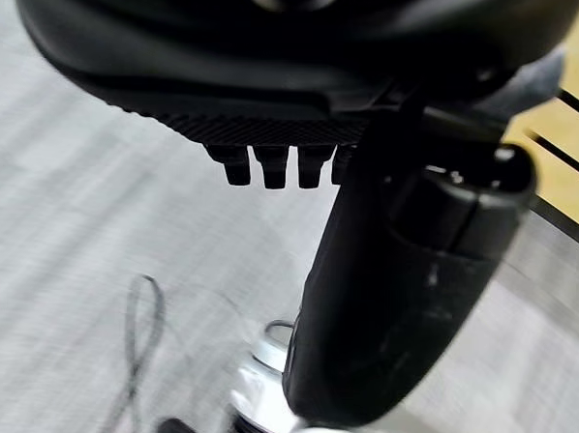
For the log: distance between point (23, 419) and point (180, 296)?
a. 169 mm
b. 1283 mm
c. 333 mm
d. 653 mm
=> c.
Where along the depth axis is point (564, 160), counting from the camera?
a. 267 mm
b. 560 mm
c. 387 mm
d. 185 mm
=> b.
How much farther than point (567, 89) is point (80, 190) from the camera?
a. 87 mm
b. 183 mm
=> b.
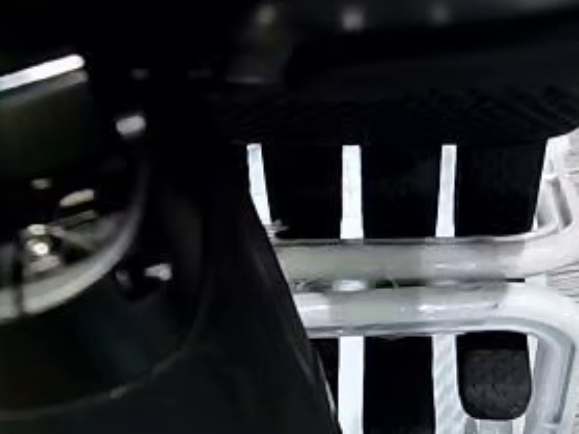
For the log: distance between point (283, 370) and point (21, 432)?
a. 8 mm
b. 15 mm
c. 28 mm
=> c.
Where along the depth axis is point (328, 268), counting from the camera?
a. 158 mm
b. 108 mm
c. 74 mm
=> b.
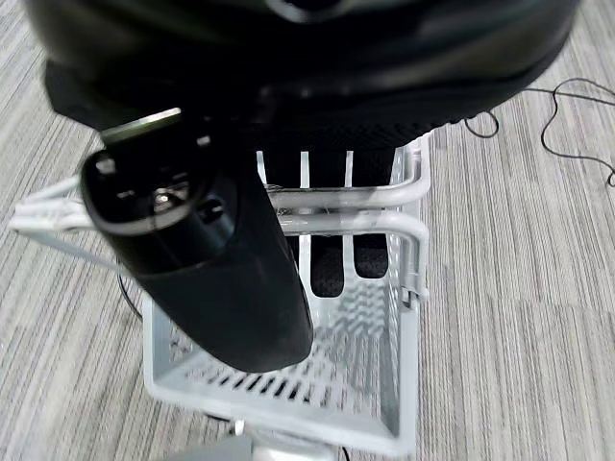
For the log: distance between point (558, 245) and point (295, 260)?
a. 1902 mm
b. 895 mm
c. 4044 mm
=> b.
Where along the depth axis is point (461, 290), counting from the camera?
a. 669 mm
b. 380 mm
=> a.
